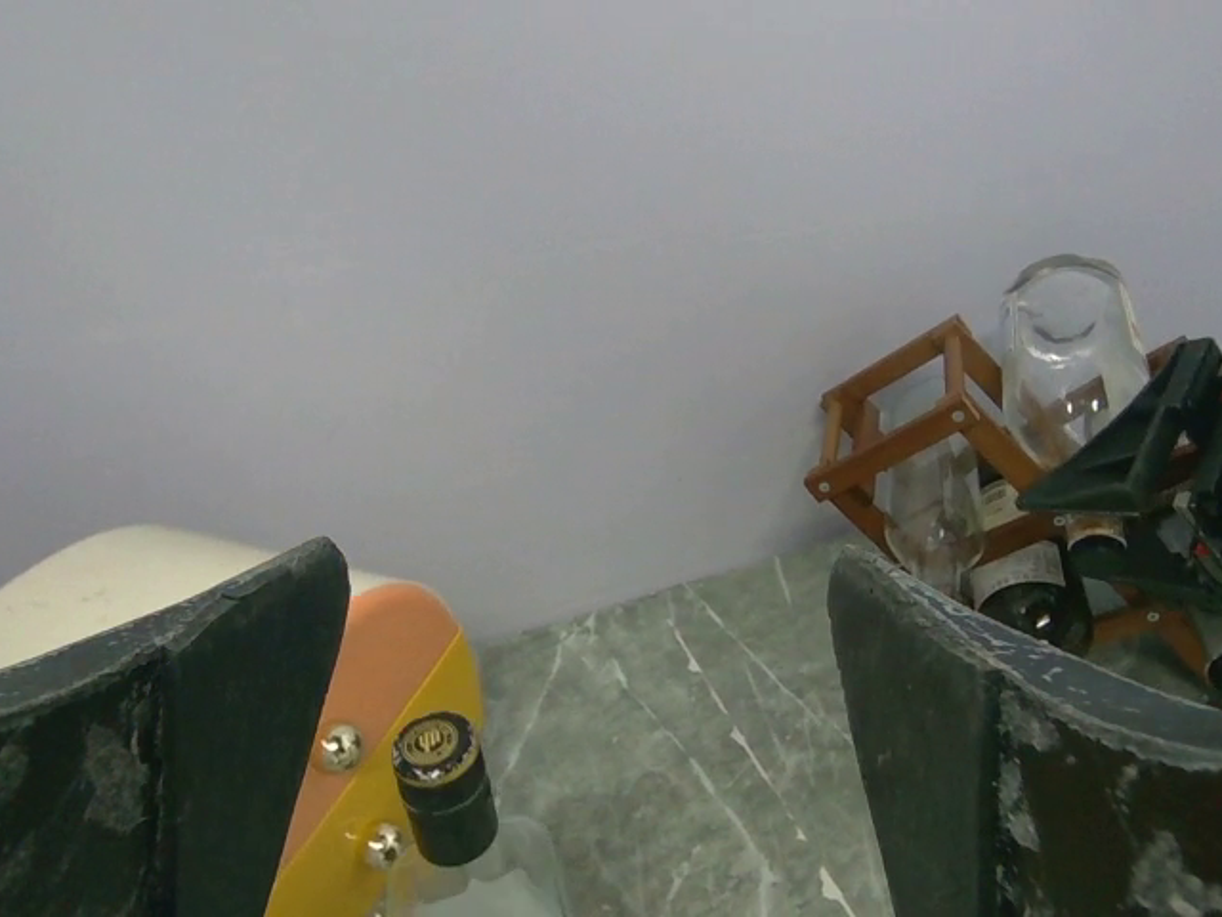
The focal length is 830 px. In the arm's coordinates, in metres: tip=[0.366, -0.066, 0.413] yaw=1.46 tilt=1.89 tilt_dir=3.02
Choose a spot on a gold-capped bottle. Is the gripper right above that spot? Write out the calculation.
Gold-capped bottle: pixel (476, 870)
Going straight down, the gripper lands: below the picture
Offset right in the picture ≈ -0.047 m
Offset up in the picture ≈ 0.036 m
Picture right, in the arm's axes = (cos(yaw), sin(yaw)) = (cos(1.46), sin(1.46)) = (0.111, 0.994)
Picture up, in the arm's axes = (-sin(yaw), cos(yaw)) = (-0.994, 0.111)
Move = offset right × picture right + offset up × picture up = -0.047 × (0.111, 0.994) + 0.036 × (-0.994, 0.111) = (-0.041, -0.043) m
New position = tip + move = (0.366, -0.066) + (-0.041, -0.043) = (0.325, -0.109) m
Distance to move = √((-0.041)² + (-0.043)²) = 0.059 m
Lined up (within 0.02 m)? 0.059 ≥ 0.02, so no
